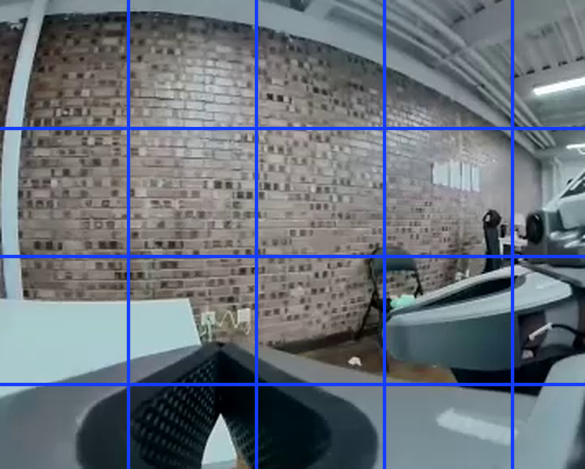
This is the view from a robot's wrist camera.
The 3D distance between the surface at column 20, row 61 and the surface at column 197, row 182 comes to 1.3 metres.
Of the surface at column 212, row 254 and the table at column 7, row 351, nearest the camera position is the table at column 7, row 351.
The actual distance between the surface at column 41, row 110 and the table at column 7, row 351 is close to 1.4 metres.
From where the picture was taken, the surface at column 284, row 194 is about 1.6 metres away.
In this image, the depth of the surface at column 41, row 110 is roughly 0.8 metres.
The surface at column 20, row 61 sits 0.6 metres from the camera.
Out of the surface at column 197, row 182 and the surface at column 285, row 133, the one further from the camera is the surface at column 285, row 133.
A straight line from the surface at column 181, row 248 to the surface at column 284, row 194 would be 0.7 metres long.
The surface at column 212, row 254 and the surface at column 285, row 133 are 0.9 metres apart.
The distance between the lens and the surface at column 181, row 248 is 1.3 metres.
